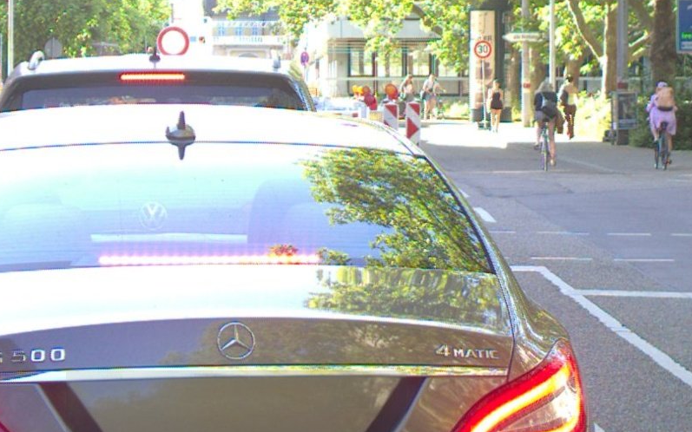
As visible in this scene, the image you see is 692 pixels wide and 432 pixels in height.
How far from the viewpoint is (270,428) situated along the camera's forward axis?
6.19 meters

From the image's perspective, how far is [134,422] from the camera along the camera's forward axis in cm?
619

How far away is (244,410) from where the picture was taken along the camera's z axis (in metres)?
6.18

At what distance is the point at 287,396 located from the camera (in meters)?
6.20

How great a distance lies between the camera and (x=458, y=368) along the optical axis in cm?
627

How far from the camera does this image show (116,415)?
6156 mm

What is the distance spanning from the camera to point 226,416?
6215 millimetres
